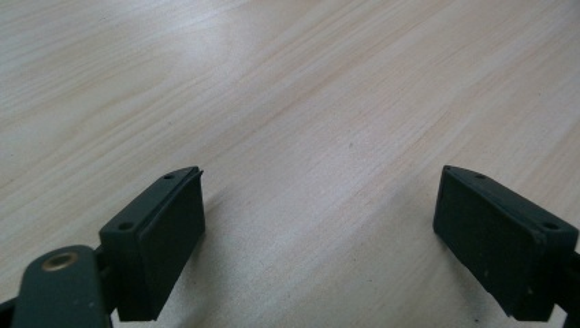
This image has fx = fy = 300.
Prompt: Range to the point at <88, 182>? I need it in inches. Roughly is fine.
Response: Approximately 5 in.

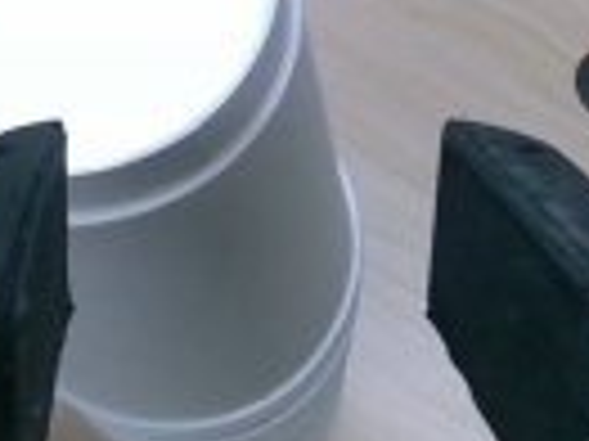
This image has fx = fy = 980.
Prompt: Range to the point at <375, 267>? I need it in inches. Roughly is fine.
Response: Approximately 20 in.

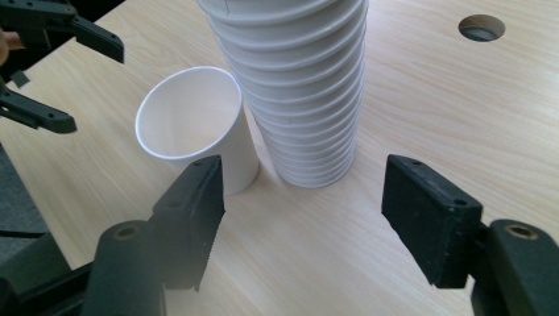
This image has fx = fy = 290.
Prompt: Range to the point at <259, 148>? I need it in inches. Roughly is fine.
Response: Approximately 13 in.

